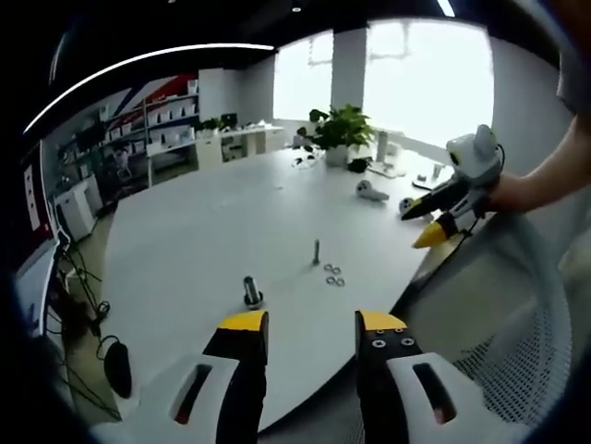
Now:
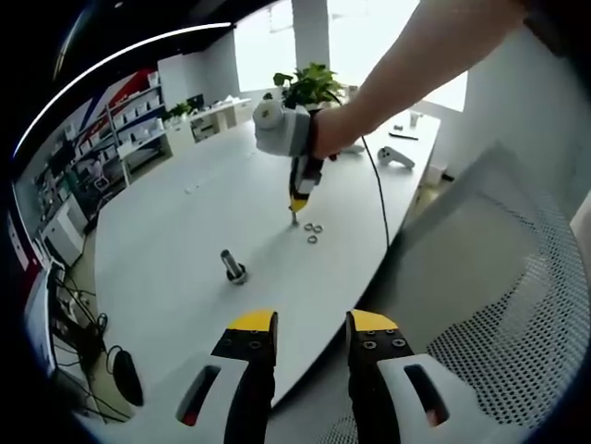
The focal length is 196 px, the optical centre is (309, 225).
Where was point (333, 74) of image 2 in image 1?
[366, 118]
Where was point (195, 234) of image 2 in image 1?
[215, 252]
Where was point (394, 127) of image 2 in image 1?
[418, 177]
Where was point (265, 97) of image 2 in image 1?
[299, 132]
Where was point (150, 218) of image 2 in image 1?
[171, 225]
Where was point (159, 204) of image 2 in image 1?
[181, 214]
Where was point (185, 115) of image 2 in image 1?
[217, 130]
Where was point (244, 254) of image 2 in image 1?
[263, 283]
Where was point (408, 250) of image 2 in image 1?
[422, 298]
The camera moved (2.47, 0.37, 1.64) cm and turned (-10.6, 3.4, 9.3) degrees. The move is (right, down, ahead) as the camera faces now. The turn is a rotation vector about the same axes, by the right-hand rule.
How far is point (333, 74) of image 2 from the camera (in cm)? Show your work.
Same point in image 1: (366, 118)
Lens distortion: too large to triangulate
Depth by eye ≈ 78.6 cm
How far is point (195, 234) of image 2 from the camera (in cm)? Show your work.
Same point in image 1: (215, 252)
Lens distortion: too large to triangulate
Depth by eye ≈ 39.9 cm
